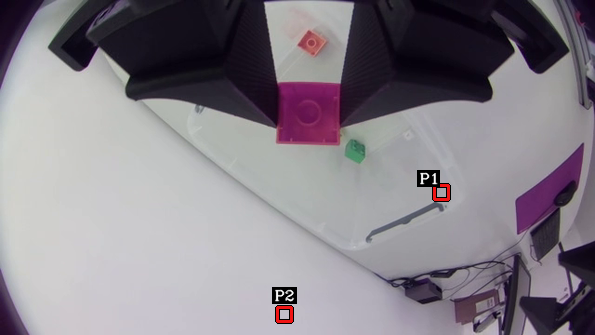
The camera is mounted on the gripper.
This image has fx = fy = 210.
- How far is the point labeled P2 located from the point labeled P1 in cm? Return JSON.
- {"result_cm": 43.0}
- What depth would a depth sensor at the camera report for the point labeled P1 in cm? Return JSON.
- {"result_cm": 23.2}
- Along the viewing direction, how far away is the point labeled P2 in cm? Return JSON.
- {"result_cm": 42.9}
